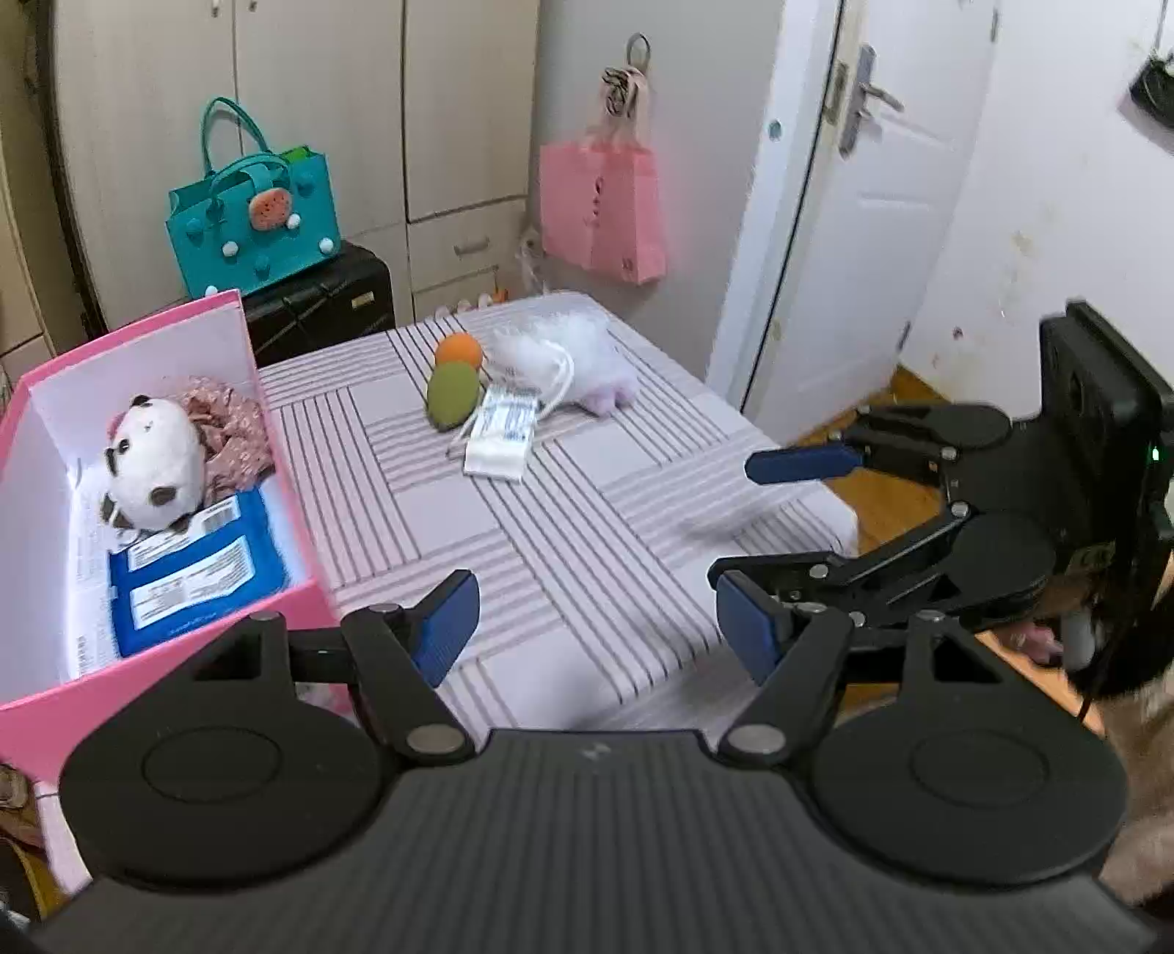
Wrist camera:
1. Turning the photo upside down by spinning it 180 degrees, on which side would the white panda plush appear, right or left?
right
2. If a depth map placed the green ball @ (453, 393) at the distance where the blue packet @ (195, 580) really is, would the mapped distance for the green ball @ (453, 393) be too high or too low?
too low
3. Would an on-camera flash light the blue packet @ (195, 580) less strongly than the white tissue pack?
no
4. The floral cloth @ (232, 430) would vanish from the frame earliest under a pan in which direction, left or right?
right
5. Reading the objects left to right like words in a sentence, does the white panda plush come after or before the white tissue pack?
before
